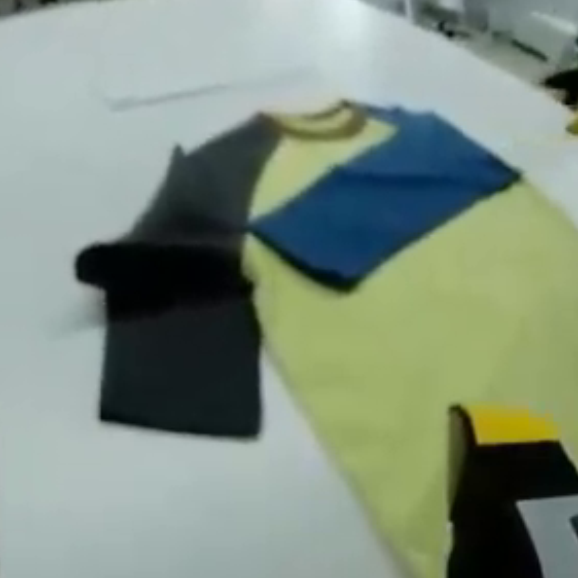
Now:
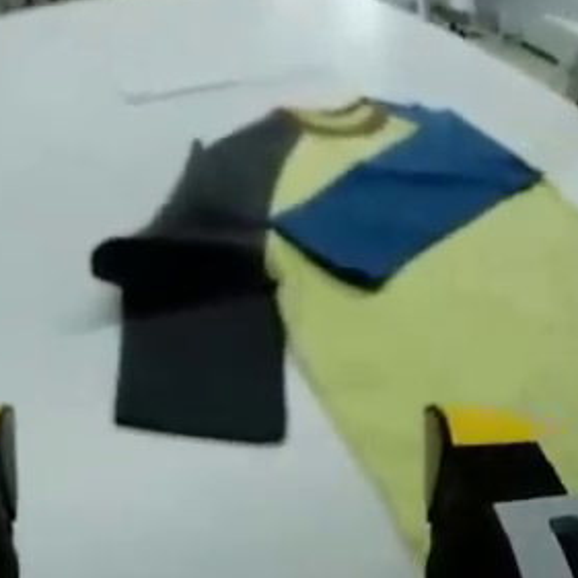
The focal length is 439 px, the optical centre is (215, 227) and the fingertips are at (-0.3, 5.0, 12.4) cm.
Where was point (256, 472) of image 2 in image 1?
[234, 467]
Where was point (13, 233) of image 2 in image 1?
[1, 239]
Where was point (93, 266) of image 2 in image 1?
[77, 270]
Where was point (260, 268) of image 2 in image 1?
[236, 270]
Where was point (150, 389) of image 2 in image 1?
[133, 388]
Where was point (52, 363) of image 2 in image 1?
[39, 365]
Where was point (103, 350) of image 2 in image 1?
[88, 351]
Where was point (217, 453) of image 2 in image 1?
[196, 449]
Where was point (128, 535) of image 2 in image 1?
[111, 528]
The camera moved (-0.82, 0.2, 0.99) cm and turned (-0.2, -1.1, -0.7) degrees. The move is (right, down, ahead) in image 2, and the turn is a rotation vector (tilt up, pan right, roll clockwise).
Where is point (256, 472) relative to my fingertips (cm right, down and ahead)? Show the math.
Match in image 1: (234, 467)
Lens distortion: too large to triangulate
Depth ≈ 18.0 cm
Right of the camera ≈ 1.9 cm
Down from the camera ≈ 11.4 cm
Offset = (right, down, depth) - fingertips = (1.9, 11.4, 18.0) - (-0.3, 5.0, 12.4) = (2.2, 6.4, 5.6) cm
Between the fingers? no
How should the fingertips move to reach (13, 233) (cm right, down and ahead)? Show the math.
Match in image 1: (1, 239)
Lens distortion: too large to triangulate
Depth ≈ 30.1 cm
Right of the camera ≈ -15.0 cm
Down from the camera ≈ 0.5 cm
Offset = (right, down, depth) - fingertips = (-15.0, 0.5, 30.1) - (-0.3, 5.0, 12.4) = (-14.7, -4.5, 17.7) cm
Between the fingers? no
